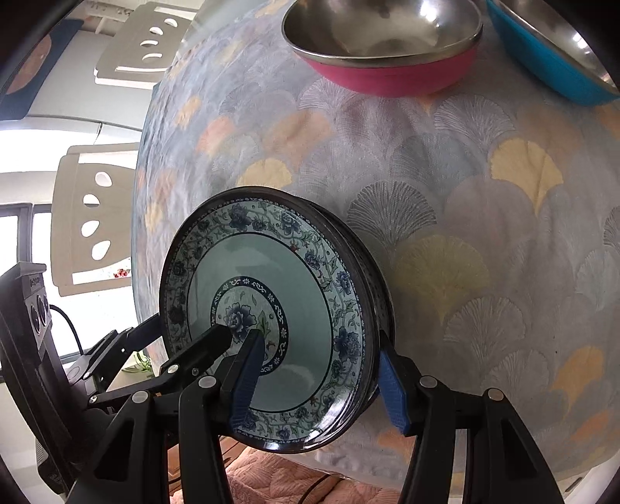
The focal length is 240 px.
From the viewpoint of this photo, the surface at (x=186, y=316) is 178 millimeters away.
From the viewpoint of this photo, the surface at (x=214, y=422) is 61 millimeters away.
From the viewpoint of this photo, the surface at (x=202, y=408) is 61 millimeters away.
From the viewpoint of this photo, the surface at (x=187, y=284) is 173 millimeters away.
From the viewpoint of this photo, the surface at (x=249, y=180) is 189 millimeters away.
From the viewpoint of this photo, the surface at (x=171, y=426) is 61 millimeters away.
